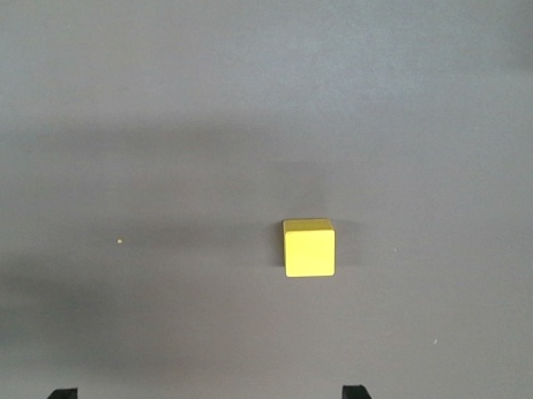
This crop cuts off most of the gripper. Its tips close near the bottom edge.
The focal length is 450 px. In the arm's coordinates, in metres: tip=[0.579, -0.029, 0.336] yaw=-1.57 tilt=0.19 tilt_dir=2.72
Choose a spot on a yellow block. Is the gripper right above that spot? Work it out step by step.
Yellow block: at (308, 249)
Going straight down, the gripper lands at: (251, 198)
Offset right in the picture ~ 0.060 m
Offset up in the picture ~ -0.043 m
Picture right, in the arm's axes = (cos(yaw), sin(yaw)) = (cos(-1.57), sin(-1.57)) = (0.001, -1.000)
Picture up, in the arm's axes = (-sin(yaw), cos(yaw)) = (1.000, 0.001)
Move = offset right * picture right + offset up * picture up = 0.060 * (0.001, -1.000) + (-0.043) * (1.000, 0.001) = (-0.043, -0.060) m
New position = tip + move = (0.579, -0.029) + (-0.043, -0.060) = (0.536, -0.089) m
Length of the move = sqrt((-0.043)**2 + (-0.060)**2) = 0.074 m
Lined up (within 0.02 m)? 0.074 >= 0.02, so no
